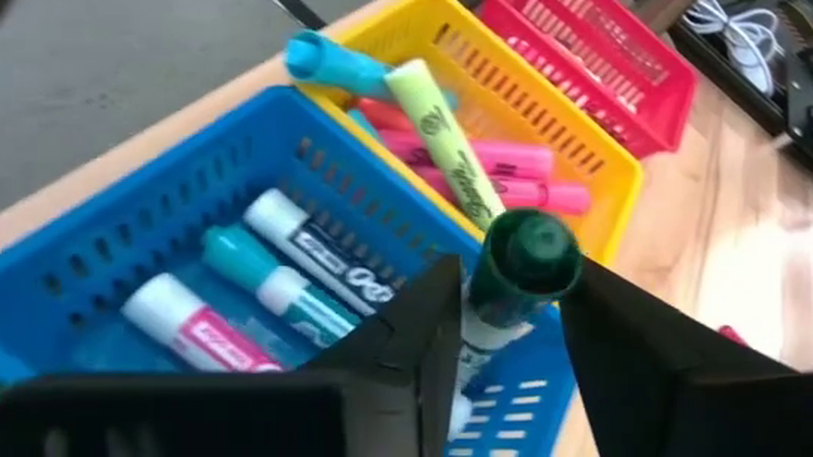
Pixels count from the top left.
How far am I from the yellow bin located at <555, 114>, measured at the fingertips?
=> roughly 16.8 cm
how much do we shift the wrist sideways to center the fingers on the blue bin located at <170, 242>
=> From here, 11.4 cm to the left.
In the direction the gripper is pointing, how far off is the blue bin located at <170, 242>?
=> It's 5.4 cm.
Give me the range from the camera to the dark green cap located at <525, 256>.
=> Estimated at 8.4 cm.
